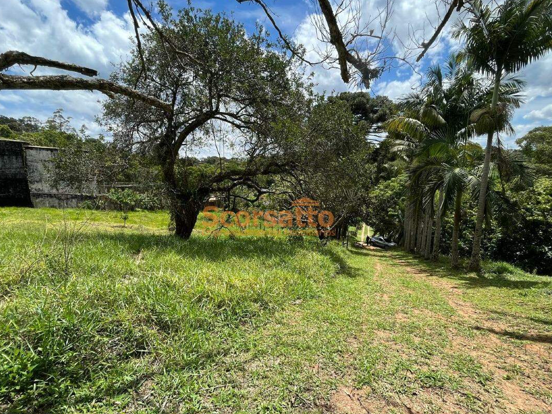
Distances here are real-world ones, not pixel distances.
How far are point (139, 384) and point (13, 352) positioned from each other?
3.42ft

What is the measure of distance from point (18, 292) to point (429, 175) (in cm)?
1183

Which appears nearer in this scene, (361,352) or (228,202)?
(361,352)

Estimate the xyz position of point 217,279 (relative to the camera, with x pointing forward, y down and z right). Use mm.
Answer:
(4218, 1240, -998)

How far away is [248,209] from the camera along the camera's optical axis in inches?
484

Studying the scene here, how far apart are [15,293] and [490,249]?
14744 mm

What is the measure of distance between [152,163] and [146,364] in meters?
7.28

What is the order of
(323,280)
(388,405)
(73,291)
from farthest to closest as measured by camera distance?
1. (323,280)
2. (73,291)
3. (388,405)

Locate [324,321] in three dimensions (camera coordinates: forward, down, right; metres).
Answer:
(3.77, 1.72, 0.72)

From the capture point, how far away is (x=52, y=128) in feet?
126

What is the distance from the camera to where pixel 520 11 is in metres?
7.03

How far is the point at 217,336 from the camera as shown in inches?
118

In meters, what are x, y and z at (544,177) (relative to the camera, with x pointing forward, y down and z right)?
(11.01, -1.18, 11.12)

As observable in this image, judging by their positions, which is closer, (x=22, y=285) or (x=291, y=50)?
(x=291, y=50)

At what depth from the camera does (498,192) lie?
9.19 metres

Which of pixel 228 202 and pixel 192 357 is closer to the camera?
pixel 192 357

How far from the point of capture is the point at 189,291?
357 centimetres

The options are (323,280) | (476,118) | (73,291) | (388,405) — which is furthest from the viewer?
(476,118)

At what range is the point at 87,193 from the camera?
328 inches

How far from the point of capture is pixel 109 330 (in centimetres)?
254

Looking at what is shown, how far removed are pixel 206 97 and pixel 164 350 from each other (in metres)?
6.54

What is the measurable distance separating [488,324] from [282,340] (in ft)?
11.3

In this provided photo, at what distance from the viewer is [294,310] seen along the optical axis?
412cm
